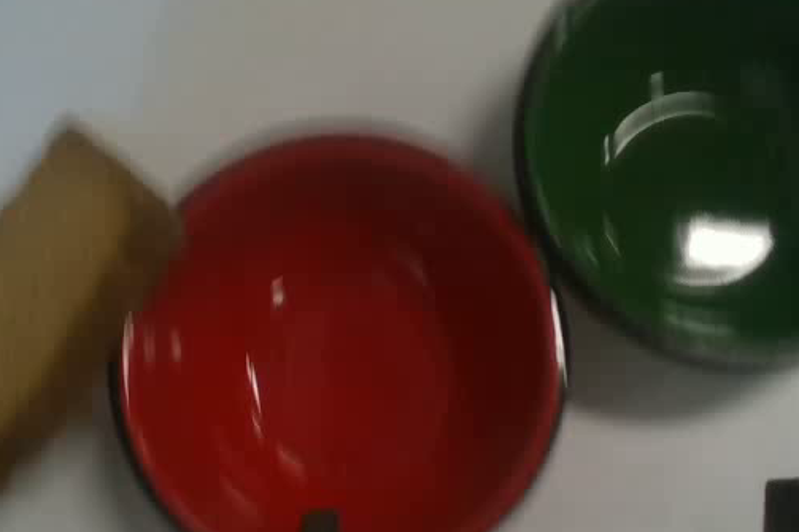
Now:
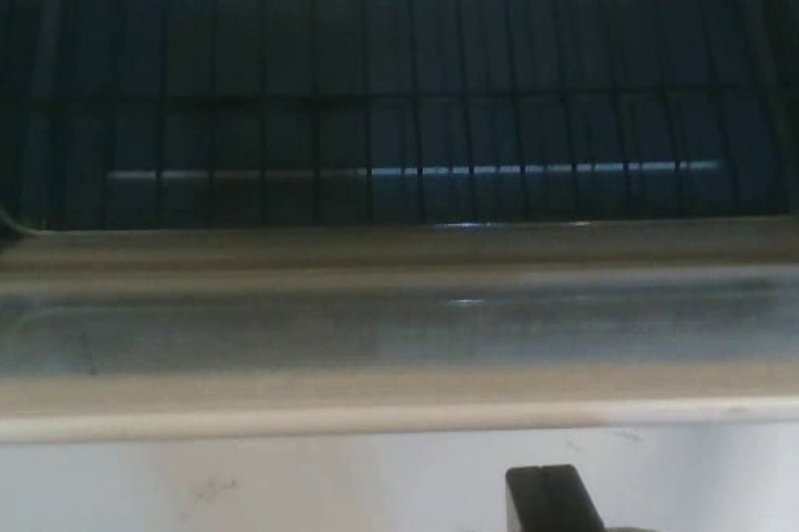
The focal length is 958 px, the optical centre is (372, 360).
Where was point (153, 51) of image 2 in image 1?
out of view
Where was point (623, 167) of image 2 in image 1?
out of view
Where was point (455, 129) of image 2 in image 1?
out of view
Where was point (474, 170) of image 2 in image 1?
out of view
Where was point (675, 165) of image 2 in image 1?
out of view
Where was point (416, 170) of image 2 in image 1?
out of view
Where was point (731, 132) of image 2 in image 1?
out of view
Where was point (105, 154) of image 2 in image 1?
out of view
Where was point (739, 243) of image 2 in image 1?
out of view
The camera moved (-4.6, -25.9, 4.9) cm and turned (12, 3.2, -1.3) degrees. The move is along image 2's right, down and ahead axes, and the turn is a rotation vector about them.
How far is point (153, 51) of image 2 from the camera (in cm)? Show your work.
In image 1: out of view, so can't triangulate
Depth by eye ≈ 48.3 cm
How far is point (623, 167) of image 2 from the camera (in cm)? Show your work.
In image 1: out of view, so can't triangulate
Depth by eye ≈ 47.0 cm
